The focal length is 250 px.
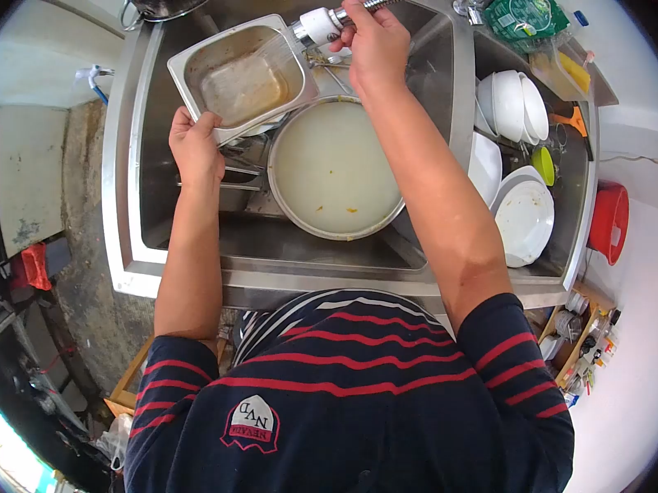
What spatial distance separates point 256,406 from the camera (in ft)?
0.564

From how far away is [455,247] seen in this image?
0.251 metres

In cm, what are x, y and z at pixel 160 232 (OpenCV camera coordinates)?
(-28.3, -2.5, 35.9)

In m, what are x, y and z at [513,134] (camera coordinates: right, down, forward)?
(0.405, -0.247, 0.405)

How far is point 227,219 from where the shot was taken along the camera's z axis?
2.073ft

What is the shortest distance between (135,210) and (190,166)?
0.537 feet

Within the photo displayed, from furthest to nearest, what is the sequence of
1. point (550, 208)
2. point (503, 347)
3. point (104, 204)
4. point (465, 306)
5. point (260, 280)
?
1. point (260, 280)
2. point (550, 208)
3. point (104, 204)
4. point (465, 306)
5. point (503, 347)

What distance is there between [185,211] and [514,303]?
405mm

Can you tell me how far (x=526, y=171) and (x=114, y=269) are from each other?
2.930 ft

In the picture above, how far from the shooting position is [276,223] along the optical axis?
65.5 cm

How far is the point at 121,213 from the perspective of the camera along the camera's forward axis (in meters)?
0.311

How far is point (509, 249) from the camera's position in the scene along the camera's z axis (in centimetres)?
52.9

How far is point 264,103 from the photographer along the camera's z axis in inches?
14.58

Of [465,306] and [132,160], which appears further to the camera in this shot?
[132,160]

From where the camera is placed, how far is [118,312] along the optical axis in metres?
1.349

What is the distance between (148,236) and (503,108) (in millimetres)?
720

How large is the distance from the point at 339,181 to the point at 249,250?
0.316 meters

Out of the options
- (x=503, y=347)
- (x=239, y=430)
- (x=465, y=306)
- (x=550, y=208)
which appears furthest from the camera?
(x=550, y=208)

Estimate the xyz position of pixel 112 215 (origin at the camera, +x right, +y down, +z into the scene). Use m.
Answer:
(-0.356, -0.055, 0.302)

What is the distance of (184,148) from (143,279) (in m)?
0.245

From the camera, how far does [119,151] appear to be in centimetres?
27.9

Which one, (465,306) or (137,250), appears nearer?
(465,306)

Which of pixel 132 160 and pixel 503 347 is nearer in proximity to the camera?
pixel 503 347
